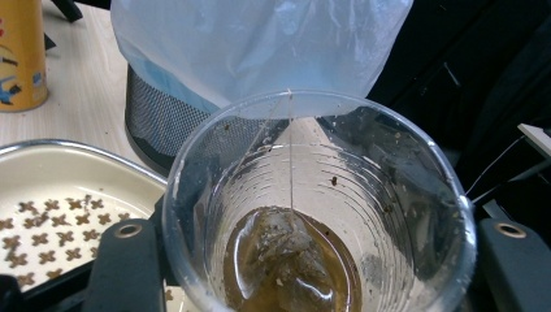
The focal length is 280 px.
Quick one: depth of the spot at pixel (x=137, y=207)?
7.4 in.
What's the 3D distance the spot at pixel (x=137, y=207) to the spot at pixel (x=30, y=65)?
8.4 in
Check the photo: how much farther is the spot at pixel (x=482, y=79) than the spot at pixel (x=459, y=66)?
Looks like 10.6 in.
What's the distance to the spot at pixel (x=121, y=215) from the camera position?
The camera is 7.1 in from the spot at pixel (x=121, y=215).
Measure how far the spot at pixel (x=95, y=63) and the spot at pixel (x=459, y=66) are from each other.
They're about 68.3 in apart.
